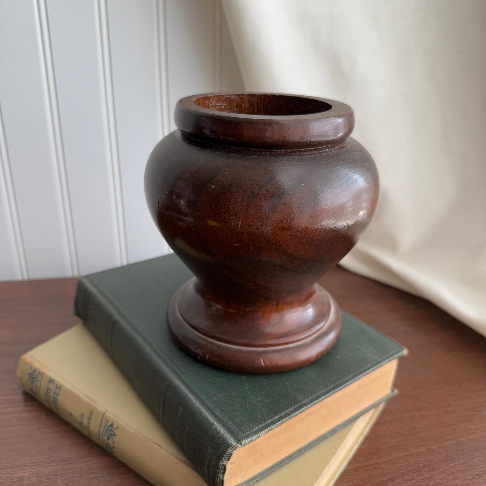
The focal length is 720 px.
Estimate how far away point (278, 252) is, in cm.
36.3
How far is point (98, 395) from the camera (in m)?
0.418
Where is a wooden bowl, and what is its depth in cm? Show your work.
Location: (259, 223)
Edges: (250, 371), (265, 93)
Span in the image = sqrt((265 - 250)^2 + (371 - 93)^2) = 278 px
Physical span: about 14.5 cm
Distance from the camera = focal length * physical span / span in the image = 720 * 14.5 / 278 = 37.6 cm
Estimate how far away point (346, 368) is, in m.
0.416
